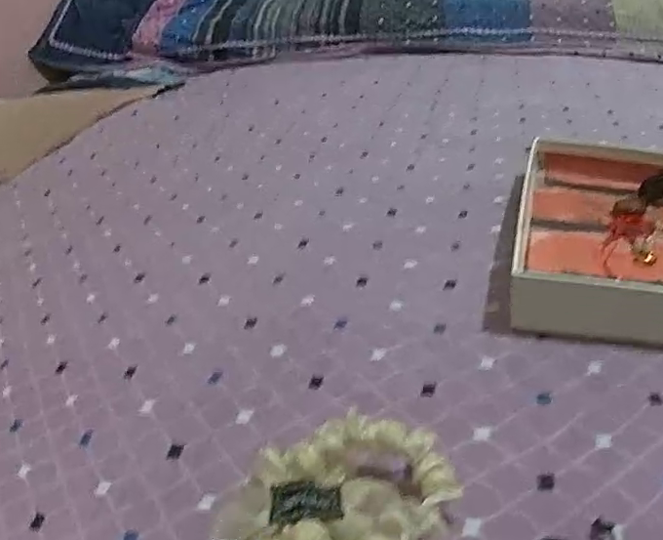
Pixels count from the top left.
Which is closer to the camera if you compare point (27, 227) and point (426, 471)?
Point (426, 471).
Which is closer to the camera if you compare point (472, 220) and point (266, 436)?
Point (266, 436).
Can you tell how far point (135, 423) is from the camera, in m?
0.281 metres.
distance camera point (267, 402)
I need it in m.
0.280 metres.
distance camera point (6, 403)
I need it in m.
0.313 metres.
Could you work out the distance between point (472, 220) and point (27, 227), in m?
0.445 metres.
